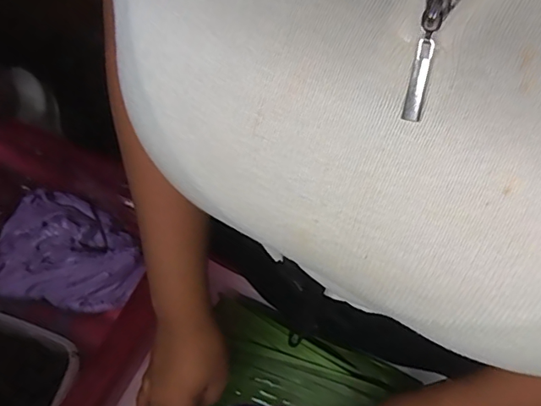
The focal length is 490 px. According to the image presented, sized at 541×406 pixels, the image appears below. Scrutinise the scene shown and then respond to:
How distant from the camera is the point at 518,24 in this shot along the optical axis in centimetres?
14.0

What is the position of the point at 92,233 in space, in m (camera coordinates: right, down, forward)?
(-0.209, 0.036, 0.589)

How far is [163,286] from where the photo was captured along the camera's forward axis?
1.313ft

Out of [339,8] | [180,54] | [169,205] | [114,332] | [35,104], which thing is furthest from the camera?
[35,104]

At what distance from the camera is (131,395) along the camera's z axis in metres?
0.532

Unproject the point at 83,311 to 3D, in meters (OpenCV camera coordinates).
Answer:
(-0.214, 0.124, 0.574)

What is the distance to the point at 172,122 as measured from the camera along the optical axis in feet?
0.678

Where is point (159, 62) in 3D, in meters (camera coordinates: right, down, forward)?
(-0.045, -0.057, 0.201)

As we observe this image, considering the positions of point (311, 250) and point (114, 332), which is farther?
point (114, 332)

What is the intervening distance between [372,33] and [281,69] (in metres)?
0.034

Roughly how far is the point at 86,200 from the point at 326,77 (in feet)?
1.674

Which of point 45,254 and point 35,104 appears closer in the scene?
point 45,254

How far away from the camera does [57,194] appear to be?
2.043 ft

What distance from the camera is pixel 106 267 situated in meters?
0.552

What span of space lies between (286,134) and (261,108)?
0.013 meters

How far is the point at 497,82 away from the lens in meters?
0.146

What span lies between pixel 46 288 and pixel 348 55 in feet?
1.644

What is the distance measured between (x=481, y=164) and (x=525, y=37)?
0.126 feet

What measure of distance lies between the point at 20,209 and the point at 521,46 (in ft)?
1.966

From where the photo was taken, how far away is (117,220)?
619 millimetres

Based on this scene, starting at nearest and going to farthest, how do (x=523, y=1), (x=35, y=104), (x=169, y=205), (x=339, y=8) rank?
1. (x=523, y=1)
2. (x=339, y=8)
3. (x=169, y=205)
4. (x=35, y=104)

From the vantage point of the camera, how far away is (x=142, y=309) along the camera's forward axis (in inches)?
17.68

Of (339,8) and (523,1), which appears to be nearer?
(523,1)
